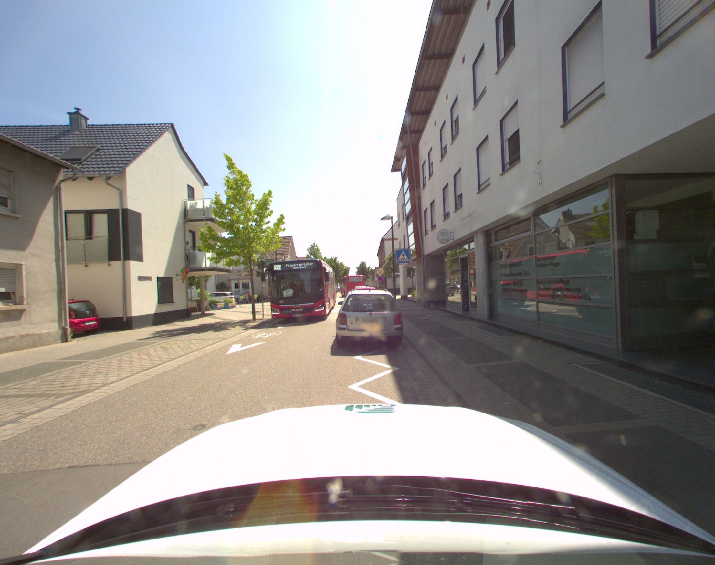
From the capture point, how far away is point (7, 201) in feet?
31.5

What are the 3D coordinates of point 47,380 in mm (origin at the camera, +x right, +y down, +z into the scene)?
(-5984, 1866, 6212)

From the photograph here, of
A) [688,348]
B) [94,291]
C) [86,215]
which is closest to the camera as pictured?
[688,348]

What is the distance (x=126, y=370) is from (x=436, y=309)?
13.8 m

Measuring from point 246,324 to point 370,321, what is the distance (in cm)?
904

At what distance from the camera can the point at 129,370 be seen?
6.73 m

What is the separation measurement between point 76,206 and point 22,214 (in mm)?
5042

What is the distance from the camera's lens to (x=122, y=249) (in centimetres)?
1424

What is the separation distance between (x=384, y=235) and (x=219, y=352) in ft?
155

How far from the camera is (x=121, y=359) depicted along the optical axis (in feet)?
25.8

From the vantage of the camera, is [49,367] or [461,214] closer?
[49,367]

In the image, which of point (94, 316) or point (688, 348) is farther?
point (94, 316)

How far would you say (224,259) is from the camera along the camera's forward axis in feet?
57.1

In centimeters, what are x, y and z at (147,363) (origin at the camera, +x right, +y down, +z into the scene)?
(-474, 181, 723)

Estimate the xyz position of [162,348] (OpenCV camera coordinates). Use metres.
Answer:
(-5.60, 1.89, 9.16)

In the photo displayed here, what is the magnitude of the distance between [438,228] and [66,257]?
15036mm

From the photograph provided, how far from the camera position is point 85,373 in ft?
21.2

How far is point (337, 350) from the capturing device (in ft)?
25.0

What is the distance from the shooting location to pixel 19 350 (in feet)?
31.3

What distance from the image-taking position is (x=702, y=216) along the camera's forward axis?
5.62 meters

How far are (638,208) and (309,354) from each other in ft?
27.7

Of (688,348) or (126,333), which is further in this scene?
(126,333)

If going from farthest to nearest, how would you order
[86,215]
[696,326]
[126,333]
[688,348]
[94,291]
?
[86,215]
[94,291]
[126,333]
[696,326]
[688,348]
